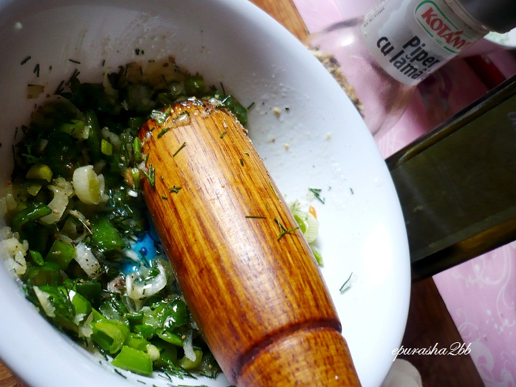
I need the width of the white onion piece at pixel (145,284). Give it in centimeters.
~0.9 centimeters
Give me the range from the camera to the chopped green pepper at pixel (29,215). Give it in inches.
~8.1 inches
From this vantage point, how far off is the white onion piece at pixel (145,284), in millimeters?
~229 millimeters
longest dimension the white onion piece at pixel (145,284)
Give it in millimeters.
~15 millimeters
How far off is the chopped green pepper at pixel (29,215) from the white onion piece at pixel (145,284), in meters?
~0.048 meters
